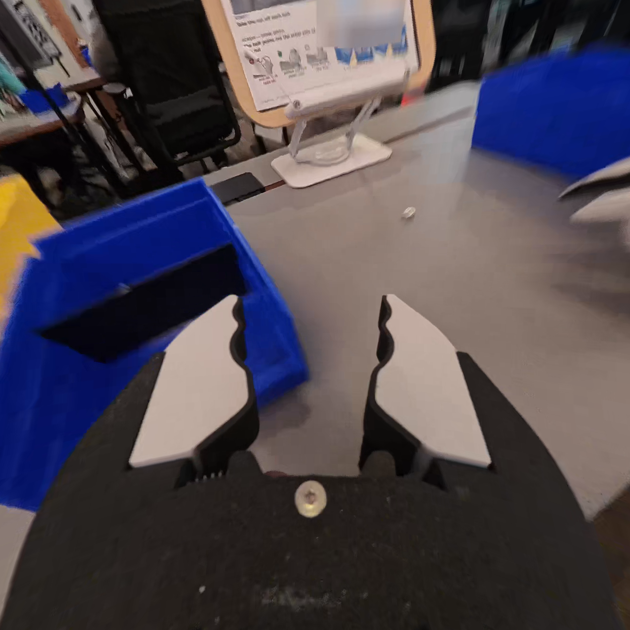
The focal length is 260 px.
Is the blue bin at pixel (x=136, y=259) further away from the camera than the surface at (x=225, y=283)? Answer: yep
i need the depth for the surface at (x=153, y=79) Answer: That's 128.9cm.
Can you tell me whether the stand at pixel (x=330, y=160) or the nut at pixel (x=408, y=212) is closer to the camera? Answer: The nut.
